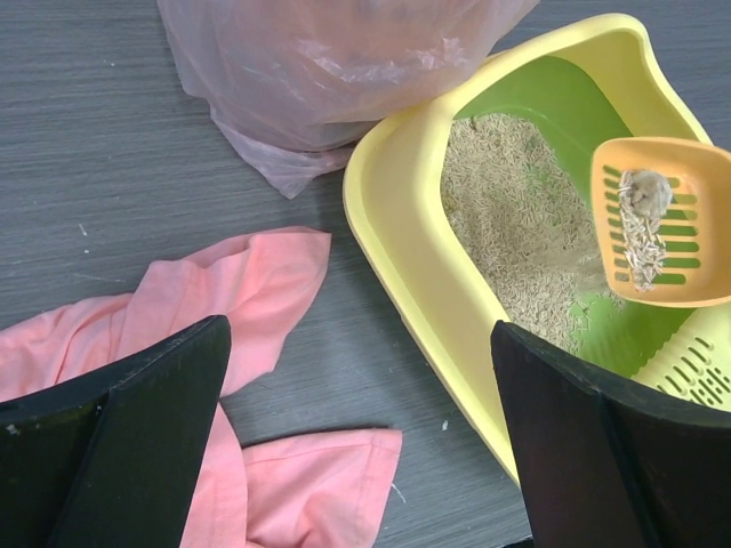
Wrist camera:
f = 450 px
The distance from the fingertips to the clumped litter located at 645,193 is 237 millimetres.
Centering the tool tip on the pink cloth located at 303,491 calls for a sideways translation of 47 millimetres to the left.
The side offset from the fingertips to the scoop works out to 223 millimetres to the right.
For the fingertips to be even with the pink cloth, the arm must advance 9 millimetres.
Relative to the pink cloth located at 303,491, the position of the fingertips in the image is higher.
